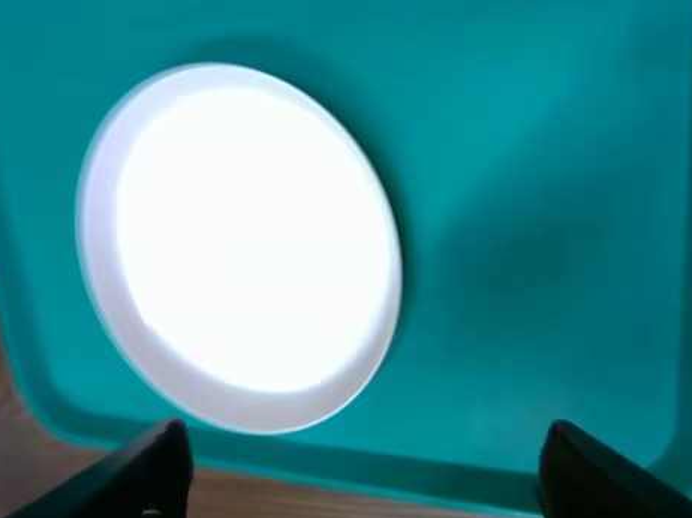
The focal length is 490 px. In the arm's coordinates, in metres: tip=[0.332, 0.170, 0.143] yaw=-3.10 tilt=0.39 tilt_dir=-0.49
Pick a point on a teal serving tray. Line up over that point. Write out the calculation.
Teal serving tray: at (545, 114)
Where the gripper would land: (468, 276)
Offset right in the picture ≈ 0.028 m
Offset up in the picture ≈ 0.072 m
Picture right, in the arm's axes = (cos(yaw), sin(yaw)) = (cos(-3.10), sin(-3.10)) = (-0.999, -0.042)
Picture up, in the arm's axes = (-sin(yaw), cos(yaw)) = (0.042, -0.999)
Move = offset right · picture right + offset up · picture up = 0.028 · (-0.999, -0.042) + 0.072 · (0.042, -0.999) = (-0.025, -0.073) m
Goal = tip + move = (0.332, 0.170) + (-0.025, -0.073) = (0.307, 0.097) m
Length of the move = √((-0.025)² + (-0.073)²) = 0.077 m
Lined up before the move (within 0.02 m)? 0.077 ≥ 0.02, so no
